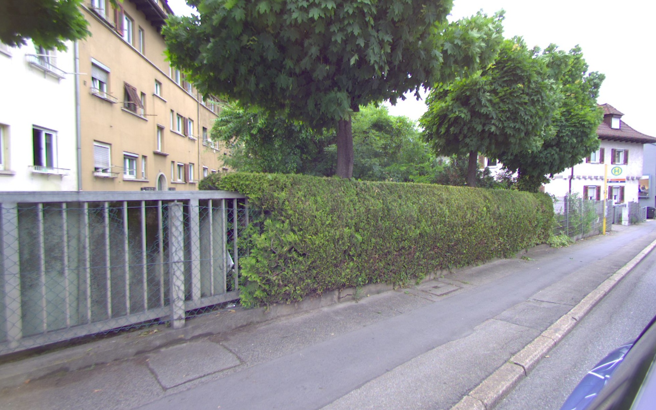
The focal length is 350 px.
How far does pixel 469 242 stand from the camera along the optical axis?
6733 millimetres

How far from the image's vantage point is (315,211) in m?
3.98

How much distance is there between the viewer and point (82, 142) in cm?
1203

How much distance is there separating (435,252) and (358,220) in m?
2.15

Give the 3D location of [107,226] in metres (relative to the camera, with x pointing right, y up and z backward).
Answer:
(-1.82, -0.17, -2.82)

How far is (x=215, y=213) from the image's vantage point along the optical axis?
356 cm

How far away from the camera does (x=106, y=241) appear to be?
9.38 ft

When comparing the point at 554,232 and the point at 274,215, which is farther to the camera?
the point at 554,232

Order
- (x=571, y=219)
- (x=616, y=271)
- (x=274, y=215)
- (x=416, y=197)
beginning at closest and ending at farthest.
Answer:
(x=274, y=215), (x=416, y=197), (x=616, y=271), (x=571, y=219)

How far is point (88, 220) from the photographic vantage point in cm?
282

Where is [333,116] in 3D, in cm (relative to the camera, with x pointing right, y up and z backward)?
(7, 96, -388)

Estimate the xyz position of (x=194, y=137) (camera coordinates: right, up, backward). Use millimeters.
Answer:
(-9463, 4605, -24194)

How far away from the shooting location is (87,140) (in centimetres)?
1235

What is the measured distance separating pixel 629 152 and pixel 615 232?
52.3 feet

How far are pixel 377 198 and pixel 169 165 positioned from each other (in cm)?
1810

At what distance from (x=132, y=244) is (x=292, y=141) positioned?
402 inches

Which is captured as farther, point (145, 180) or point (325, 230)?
point (145, 180)

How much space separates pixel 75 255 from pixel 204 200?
1151 mm

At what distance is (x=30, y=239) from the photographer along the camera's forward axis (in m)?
2.57

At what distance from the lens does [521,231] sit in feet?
28.2

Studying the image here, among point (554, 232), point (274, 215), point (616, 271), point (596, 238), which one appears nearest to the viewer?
point (274, 215)

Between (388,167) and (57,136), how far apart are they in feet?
35.5

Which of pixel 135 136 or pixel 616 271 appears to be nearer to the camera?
pixel 616 271
